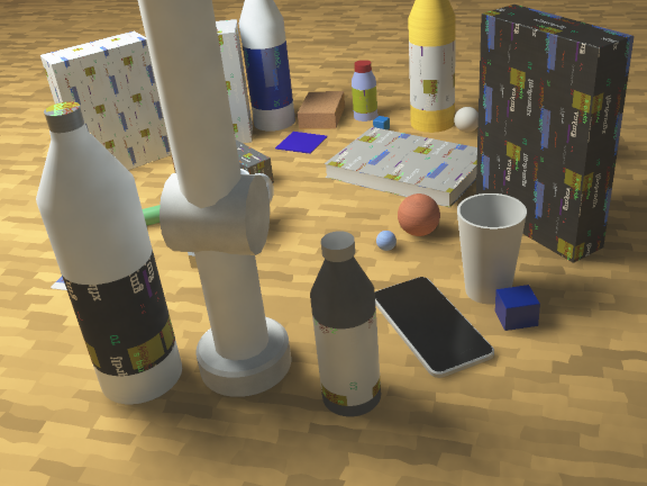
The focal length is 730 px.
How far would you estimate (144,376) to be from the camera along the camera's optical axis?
75.0 centimetres

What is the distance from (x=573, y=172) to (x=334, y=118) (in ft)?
1.741

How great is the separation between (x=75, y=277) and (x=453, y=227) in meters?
0.514

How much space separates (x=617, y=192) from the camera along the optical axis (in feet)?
3.380

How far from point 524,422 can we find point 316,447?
0.200 m

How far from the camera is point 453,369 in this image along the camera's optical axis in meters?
0.757

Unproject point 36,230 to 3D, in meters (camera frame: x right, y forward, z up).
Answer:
(-0.423, 1.085, 0.019)

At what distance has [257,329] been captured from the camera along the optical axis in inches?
29.43

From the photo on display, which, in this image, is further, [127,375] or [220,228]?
[127,375]

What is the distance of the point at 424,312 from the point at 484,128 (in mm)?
274

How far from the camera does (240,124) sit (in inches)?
49.32

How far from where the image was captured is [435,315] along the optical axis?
0.829 meters

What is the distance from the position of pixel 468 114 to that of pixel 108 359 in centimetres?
73.3

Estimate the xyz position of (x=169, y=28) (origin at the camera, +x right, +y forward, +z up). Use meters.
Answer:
(-0.120, 0.567, 0.166)

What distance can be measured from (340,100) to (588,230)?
1.907 ft

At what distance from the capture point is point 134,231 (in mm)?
680

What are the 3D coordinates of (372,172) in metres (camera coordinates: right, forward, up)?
(0.073, 1.092, 0.105)

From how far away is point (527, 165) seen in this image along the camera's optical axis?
0.909 m

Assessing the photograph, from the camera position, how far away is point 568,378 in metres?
0.740
